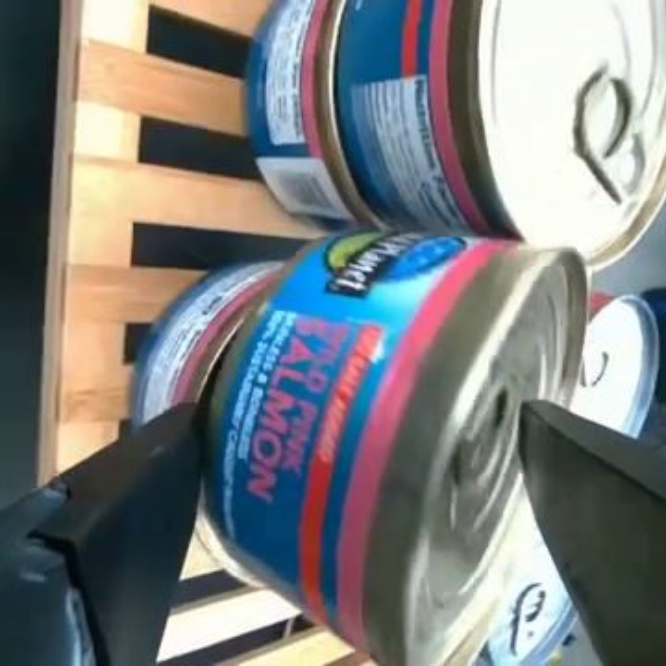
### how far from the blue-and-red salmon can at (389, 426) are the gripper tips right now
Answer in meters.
The blue-and-red salmon can at (389, 426) is 0.024 m away.

